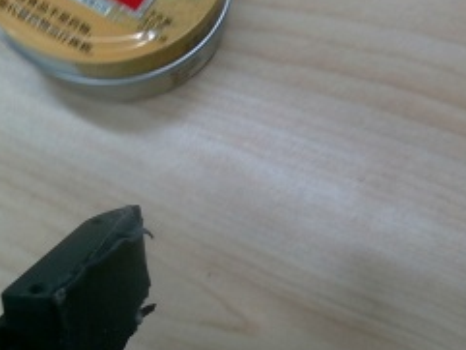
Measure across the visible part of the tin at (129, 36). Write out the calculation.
Actual span: about 5.7 cm
Opposite edges: (0, 36), (221, 36)
Apparent span = 221 - 0 = 221 px
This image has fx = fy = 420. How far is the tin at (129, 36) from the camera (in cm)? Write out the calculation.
Depth = focal length * actual span / apparent span = 420 * 5.7 / 221 = 10.8 cm
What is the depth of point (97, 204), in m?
0.123
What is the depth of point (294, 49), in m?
0.139
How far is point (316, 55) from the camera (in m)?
0.139
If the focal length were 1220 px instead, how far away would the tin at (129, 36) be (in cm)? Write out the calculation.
Depth = focal length * actual span / apparent span = 1220 * 5.7 / 221 = 31.5 cm
